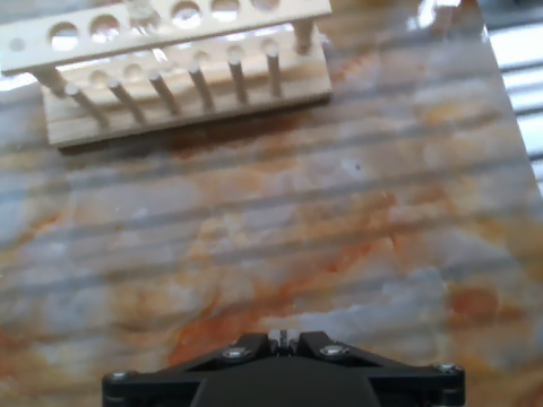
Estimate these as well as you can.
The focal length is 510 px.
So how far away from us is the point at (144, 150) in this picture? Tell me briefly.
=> Maybe 43.5 cm.
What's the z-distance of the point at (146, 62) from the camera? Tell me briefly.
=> About 43.3 cm.
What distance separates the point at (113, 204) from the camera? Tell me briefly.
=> Somewhere near 42.7 cm.
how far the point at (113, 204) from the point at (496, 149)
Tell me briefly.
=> I'd say 32.2 cm.
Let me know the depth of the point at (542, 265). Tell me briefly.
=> I'd estimate 40.4 cm.
